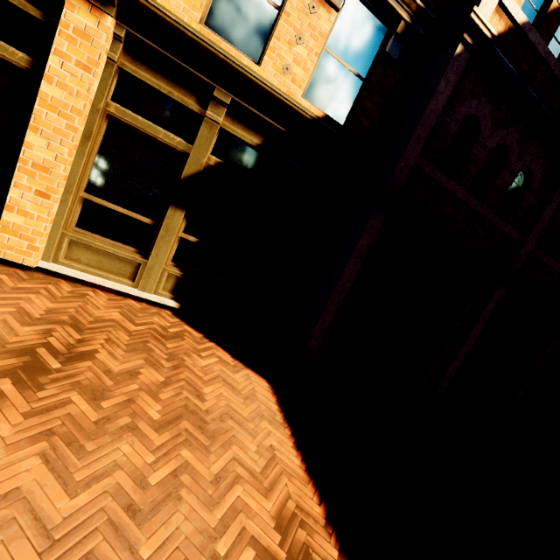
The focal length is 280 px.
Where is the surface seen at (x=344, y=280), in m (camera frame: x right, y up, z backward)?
(1.18, -0.01, -5.15)

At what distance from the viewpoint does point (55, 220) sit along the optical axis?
13.5 feet

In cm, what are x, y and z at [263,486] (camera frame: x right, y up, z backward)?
(-15, -186, -252)

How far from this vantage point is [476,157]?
17.8 ft

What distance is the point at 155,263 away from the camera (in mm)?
4723

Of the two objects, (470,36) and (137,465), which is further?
(470,36)

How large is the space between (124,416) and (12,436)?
0.76 metres

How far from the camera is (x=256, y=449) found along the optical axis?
2.90 m

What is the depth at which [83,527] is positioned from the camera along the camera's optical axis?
170cm

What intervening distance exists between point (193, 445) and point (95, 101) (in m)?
4.56

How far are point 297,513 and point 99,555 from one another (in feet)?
4.92

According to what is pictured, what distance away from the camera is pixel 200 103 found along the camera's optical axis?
14.1 ft

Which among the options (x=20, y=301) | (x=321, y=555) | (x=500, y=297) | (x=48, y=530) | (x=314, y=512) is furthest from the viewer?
(x=500, y=297)

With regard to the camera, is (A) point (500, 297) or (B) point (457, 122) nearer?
(B) point (457, 122)

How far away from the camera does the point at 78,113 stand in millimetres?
3723

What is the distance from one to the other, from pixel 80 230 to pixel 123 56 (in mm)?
2574

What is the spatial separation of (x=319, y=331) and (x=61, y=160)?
189 inches

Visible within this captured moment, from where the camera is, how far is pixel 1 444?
192 cm

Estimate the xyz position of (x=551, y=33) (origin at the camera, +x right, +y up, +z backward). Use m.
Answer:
(4.97, 4.50, -5.12)

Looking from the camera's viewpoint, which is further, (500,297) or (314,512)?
(500,297)

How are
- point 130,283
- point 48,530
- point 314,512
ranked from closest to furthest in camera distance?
point 48,530, point 314,512, point 130,283

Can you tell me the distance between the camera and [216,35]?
426 cm

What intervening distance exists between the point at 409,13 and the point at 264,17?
250cm
